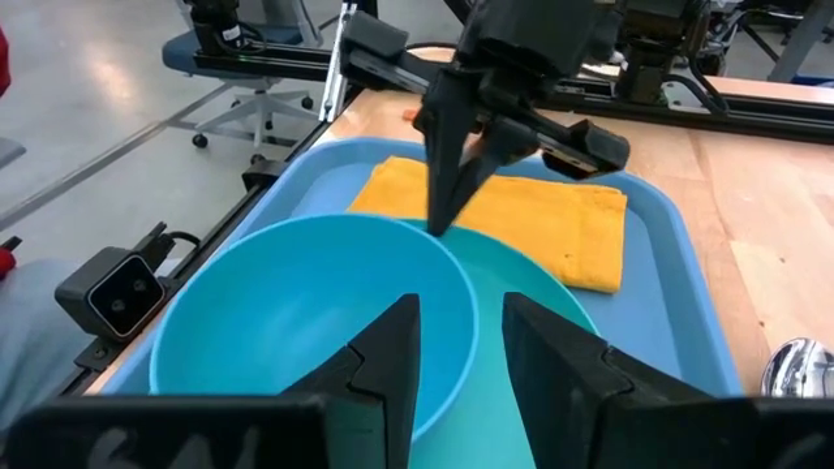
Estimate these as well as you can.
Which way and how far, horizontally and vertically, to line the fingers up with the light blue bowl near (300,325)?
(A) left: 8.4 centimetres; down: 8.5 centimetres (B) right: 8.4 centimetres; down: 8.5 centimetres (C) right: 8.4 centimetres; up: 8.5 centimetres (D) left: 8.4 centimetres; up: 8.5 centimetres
(A)
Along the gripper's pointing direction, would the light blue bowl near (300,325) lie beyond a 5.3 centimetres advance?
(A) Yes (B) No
(A)
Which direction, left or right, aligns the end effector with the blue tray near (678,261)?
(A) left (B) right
(B)
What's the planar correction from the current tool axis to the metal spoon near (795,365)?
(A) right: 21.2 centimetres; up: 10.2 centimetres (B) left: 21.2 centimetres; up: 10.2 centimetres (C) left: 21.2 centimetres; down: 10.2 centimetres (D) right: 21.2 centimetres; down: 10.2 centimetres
(D)
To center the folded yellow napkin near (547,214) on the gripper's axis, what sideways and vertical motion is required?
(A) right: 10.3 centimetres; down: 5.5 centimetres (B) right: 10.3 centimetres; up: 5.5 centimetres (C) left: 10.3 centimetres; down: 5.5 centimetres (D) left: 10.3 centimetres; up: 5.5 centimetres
(A)
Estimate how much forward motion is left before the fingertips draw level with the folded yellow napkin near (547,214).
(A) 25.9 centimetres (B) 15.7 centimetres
(A)
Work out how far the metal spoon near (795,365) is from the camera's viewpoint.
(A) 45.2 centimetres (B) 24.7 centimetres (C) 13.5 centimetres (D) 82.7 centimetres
(B)
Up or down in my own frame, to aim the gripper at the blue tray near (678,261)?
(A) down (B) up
(A)
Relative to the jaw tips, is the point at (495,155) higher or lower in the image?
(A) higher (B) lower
(A)
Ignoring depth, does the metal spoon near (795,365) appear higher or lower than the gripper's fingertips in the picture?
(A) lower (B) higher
(A)
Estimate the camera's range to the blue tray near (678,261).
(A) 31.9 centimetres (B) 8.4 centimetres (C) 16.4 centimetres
(A)
